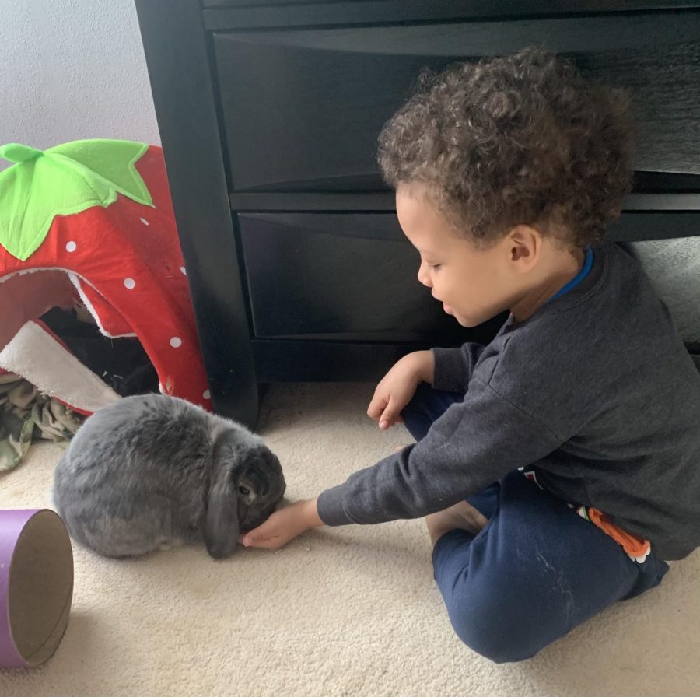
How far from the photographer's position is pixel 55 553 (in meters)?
0.86

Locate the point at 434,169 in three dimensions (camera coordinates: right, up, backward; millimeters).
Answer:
(90, 190, -685)

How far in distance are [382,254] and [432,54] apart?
0.29 m

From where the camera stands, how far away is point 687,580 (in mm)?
906

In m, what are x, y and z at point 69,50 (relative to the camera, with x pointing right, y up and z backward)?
(-0.57, 0.60, -1.30)

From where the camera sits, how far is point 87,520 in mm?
900

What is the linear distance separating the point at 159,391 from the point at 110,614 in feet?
1.46

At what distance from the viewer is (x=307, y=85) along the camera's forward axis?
83cm

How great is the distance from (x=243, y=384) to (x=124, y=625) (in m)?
0.42

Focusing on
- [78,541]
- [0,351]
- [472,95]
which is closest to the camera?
[472,95]

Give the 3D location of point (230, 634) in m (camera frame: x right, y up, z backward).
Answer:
(-0.16, -0.38, -0.85)

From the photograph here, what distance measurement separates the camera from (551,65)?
0.70 m

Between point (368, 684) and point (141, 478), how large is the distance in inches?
15.8

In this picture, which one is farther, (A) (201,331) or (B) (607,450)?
(A) (201,331)

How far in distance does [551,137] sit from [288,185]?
39 cm

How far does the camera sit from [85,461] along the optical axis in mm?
902

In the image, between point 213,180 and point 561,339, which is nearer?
point 561,339

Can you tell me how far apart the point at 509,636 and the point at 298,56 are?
75 centimetres

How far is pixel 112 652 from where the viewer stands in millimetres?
835

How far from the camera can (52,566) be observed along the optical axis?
858 mm

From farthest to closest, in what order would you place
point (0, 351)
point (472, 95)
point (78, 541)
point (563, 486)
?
1. point (0, 351)
2. point (78, 541)
3. point (563, 486)
4. point (472, 95)

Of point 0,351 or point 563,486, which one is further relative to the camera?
point 0,351

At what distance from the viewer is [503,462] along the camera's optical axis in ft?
2.40
